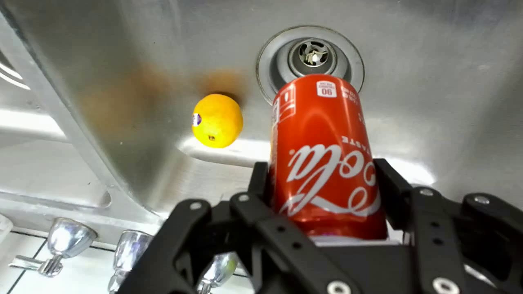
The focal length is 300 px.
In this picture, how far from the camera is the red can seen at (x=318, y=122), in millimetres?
146 millimetres
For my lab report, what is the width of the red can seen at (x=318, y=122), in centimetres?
5.0 centimetres
